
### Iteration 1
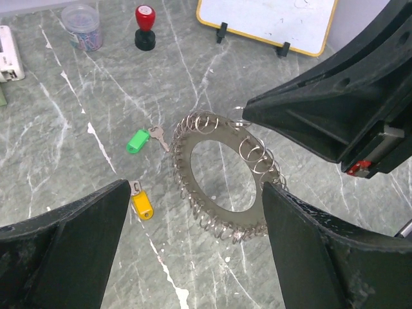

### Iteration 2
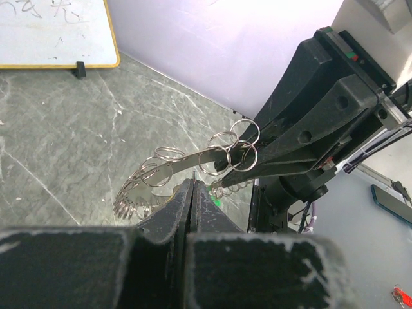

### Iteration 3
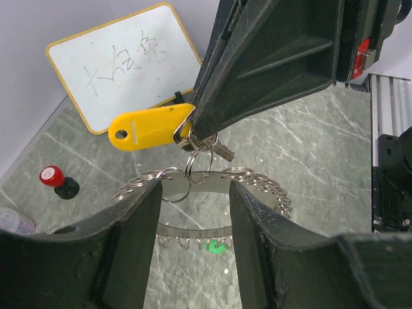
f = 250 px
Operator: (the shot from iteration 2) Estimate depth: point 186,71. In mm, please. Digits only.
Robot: 702
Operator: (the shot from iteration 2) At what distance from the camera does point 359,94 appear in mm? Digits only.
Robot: 137
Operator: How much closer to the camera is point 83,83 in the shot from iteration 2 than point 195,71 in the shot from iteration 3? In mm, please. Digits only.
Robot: 81
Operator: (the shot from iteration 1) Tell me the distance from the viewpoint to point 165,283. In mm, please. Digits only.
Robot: 342
